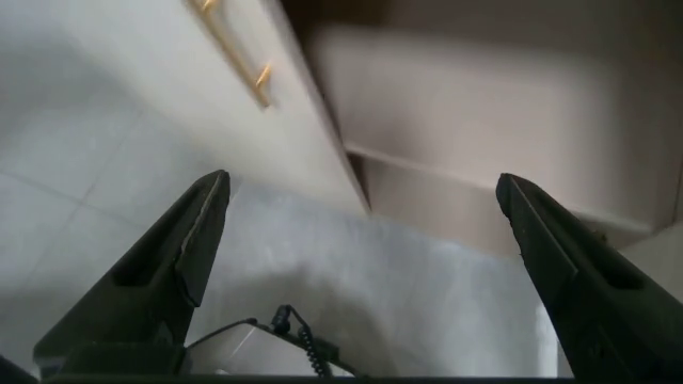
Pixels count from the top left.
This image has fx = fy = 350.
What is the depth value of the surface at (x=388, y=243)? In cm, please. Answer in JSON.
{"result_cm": 83.4}
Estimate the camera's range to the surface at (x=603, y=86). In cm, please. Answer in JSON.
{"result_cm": 45.4}
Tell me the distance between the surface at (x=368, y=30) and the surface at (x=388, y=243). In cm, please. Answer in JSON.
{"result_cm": 47.4}
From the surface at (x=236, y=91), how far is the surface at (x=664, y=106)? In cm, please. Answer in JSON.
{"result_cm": 52.2}
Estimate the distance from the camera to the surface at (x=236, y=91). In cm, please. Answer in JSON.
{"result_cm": 43.1}
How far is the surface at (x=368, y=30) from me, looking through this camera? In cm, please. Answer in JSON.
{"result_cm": 57.6}
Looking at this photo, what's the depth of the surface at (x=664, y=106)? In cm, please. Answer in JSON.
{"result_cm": 42.4}
